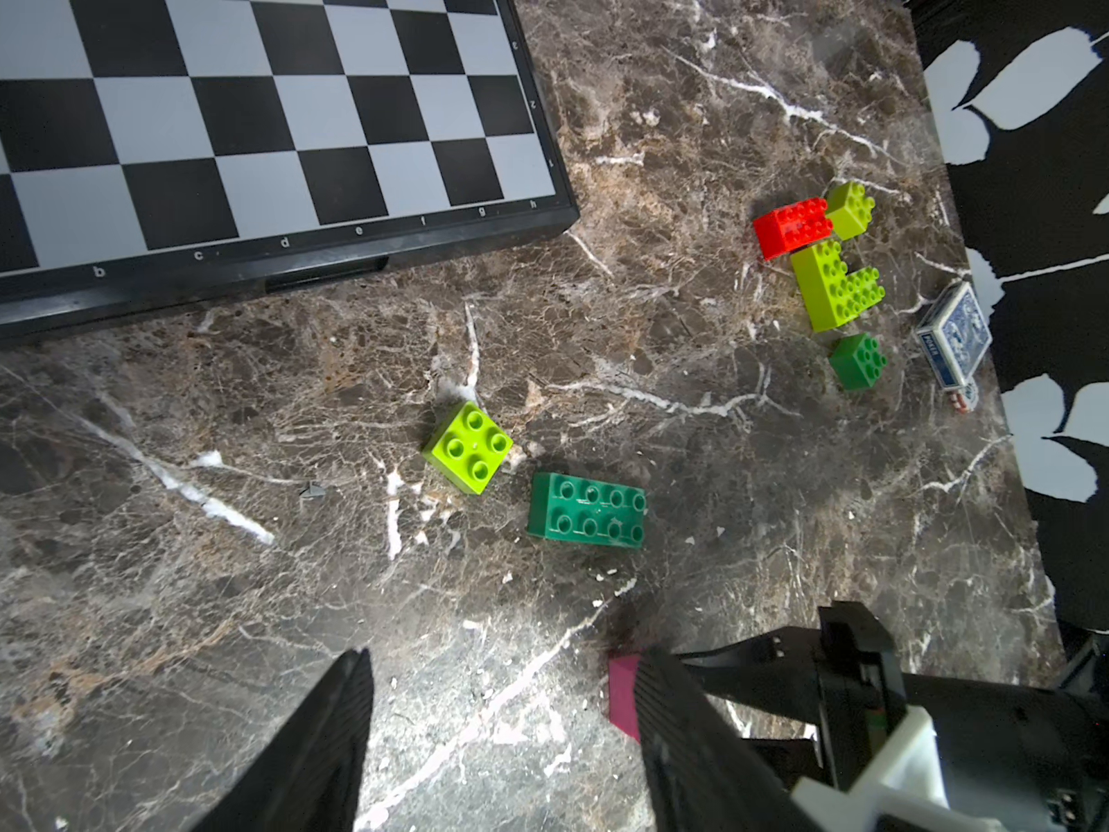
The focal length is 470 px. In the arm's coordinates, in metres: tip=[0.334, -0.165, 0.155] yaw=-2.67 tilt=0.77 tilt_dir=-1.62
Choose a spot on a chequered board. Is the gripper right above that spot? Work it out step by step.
Chequered board: at (84, 131)
Spot straight below the gripper: (368, 571)
Error right in the image: about -0.114 m
Error up in the image: about 0.155 m
Image right, in the arm's axes = (cos(yaw), sin(yaw)) = (cos(-2.67), sin(-2.67)) = (-0.891, -0.454)
Image up, in the arm's axes = (-sin(yaw), cos(yaw)) = (0.454, -0.891)
Move = error right * image right + error up * image up = -0.114 * (-0.891, -0.454) + 0.155 * (0.454, -0.891) = (0.172, -0.086) m
New position = tip + move = (0.334, -0.165) + (0.172, -0.086) = (0.506, -0.251) m
Distance to move = sqrt(0.172^2 + (-0.086)^2) = 0.192 m
Lined up (within 0.02 m)? 0.192 >= 0.02, so no
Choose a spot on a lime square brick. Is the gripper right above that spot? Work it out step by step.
Lime square brick: at (468, 448)
Spot straight below the gripper: (368, 571)
Error right in the image: about 0.041 m
Error up in the image: about 0.053 m
Image right, in the arm's axes = (cos(yaw), sin(yaw)) = (cos(-2.67), sin(-2.67)) = (-0.891, -0.454)
Image up, in the arm's axes = (-sin(yaw), cos(yaw)) = (0.454, -0.891)
Move = error right * image right + error up * image up = 0.041 * (-0.891, -0.454) + 0.053 * (0.454, -0.891) = (-0.012, -0.066) m
New position = tip + move = (0.334, -0.165) + (-0.012, -0.066) = (0.322, -0.231) m
Distance to move = sqrt((-0.012)^2 + (-0.066)^2) = 0.067 m
Lined up (within 0.02 m)? 0.067 >= 0.02, so no
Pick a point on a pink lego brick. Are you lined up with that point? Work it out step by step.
Pink lego brick: at (620, 663)
Spot straight below the gripper: (368, 571)
Error right in the image: about 0.139 m
Error up in the image: about -0.055 m
Image right, in the arm's axes = (cos(yaw), sin(yaw)) = (cos(-2.67), sin(-2.67)) = (-0.891, -0.454)
Image up, in the arm's axes = (-sin(yaw), cos(yaw)) = (0.454, -0.891)
Move = error right * image right + error up * image up = 0.139 * (-0.891, -0.454) + (-0.055) * (0.454, -0.891) = (-0.149, -0.014) m
New position = tip + move = (0.334, -0.165) + (-0.149, -0.014) = (0.185, -0.179) m
Distance to move = sqrt((-0.149)^2 + (-0.014)^2) = 0.150 m
Lined up (within 0.02 m)? 0.150 >= 0.02, so no
